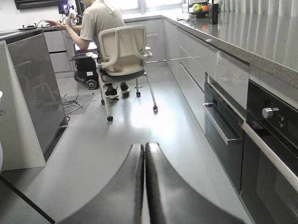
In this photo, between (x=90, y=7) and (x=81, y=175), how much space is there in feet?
4.413

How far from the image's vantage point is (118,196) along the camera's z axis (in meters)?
0.071

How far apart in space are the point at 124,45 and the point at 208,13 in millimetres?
891

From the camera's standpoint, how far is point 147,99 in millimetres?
2665

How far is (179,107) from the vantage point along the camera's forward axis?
2.392 meters

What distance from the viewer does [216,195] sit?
128.1 cm

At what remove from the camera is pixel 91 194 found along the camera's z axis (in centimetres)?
139.1

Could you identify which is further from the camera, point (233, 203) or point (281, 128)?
point (233, 203)

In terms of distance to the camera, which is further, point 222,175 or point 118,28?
point 118,28

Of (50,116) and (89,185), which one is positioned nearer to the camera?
(89,185)

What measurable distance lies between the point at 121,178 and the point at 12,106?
1674 mm

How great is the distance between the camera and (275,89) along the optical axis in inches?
26.76

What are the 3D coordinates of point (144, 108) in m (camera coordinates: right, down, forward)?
(0.005, 0.078, 2.442)

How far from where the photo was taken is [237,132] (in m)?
1.051

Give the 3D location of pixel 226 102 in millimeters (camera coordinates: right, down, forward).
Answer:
(412, 4, 1142)

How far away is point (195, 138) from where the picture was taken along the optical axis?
71.57 inches

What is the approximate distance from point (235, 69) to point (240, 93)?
104 mm
